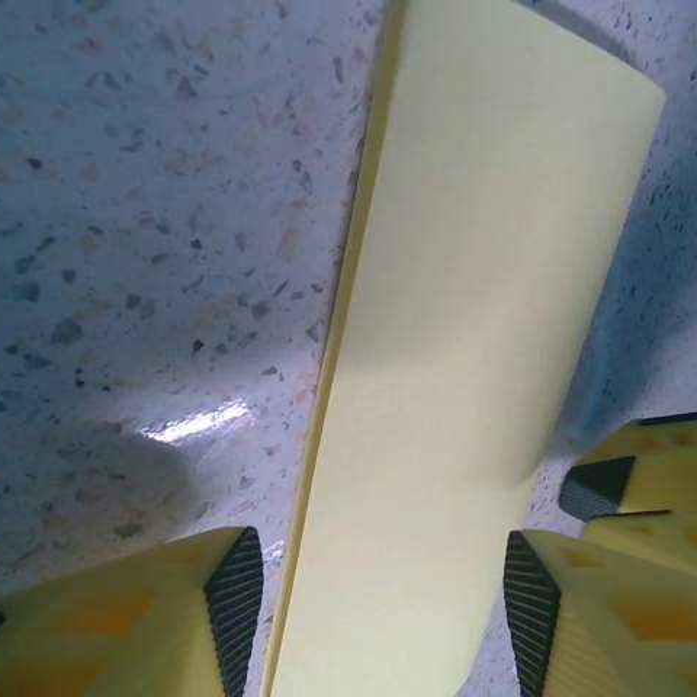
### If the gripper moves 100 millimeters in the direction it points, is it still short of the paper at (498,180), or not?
no

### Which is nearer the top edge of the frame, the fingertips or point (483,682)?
the fingertips

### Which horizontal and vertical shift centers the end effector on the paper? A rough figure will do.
right by 24 millimeters and up by 50 millimeters

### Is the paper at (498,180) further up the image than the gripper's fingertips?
yes

